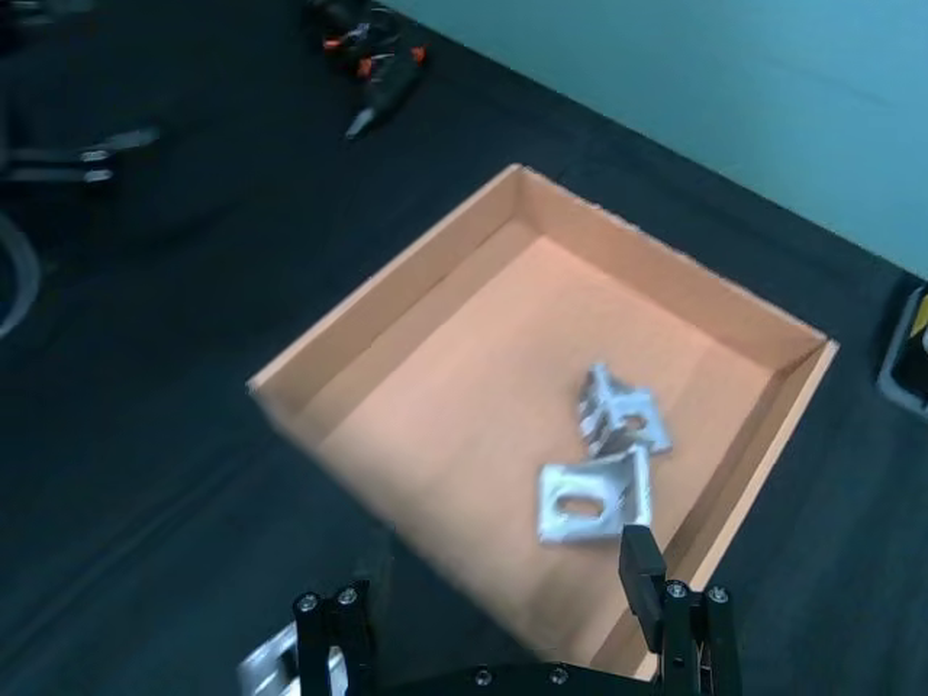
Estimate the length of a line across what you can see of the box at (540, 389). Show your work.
True size ≈ 20.4 cm
Endpoints: (426, 558), (645, 235)
Apparent size = sqrt((645 - 426)^2 + (558 - 235)^2) = 390 px
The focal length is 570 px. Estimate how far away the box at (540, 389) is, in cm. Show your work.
Distance = focal length * true size / apparent size = 570 * 20.4 / 390 = 29.8 cm
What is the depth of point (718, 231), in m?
0.38
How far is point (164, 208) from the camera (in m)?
0.37
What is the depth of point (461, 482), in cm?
27.4
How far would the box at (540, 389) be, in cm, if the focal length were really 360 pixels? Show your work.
Distance = focal length * true size / apparent size = 360 * 20.4 / 390 = 18.8 cm
